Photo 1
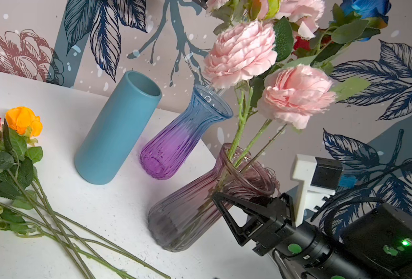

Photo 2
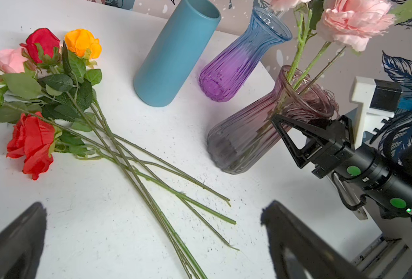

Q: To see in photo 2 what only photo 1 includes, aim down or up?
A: Up.
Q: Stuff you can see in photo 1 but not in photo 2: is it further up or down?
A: Up.
